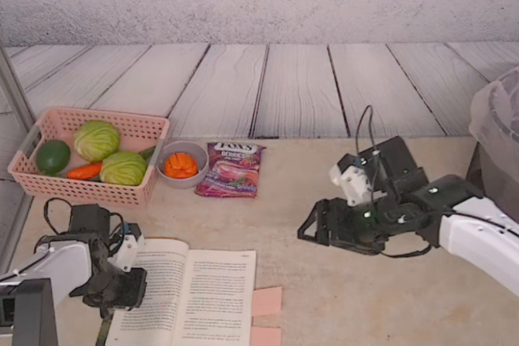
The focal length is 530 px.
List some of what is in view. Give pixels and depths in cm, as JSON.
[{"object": "dark green avocado", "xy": [52, 155], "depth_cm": 115.8}, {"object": "purple snack packet", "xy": [230, 170], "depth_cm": 114.8}, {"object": "orange carrot", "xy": [88, 171], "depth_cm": 113.1}, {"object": "small bowl with orange food", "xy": [180, 163], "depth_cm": 110.2}]
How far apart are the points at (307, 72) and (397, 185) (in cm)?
52.3
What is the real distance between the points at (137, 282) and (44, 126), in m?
0.52
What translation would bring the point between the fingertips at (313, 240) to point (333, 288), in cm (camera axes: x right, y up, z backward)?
5.3, -10.8, -14.6
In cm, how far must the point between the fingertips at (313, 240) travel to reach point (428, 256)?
20.1
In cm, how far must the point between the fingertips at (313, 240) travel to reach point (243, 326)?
21.2
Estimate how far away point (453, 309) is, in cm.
95.5
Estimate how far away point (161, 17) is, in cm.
103.4
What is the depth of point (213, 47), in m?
1.08
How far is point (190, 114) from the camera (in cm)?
121.4
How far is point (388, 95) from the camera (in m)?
1.18
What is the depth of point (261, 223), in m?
1.08
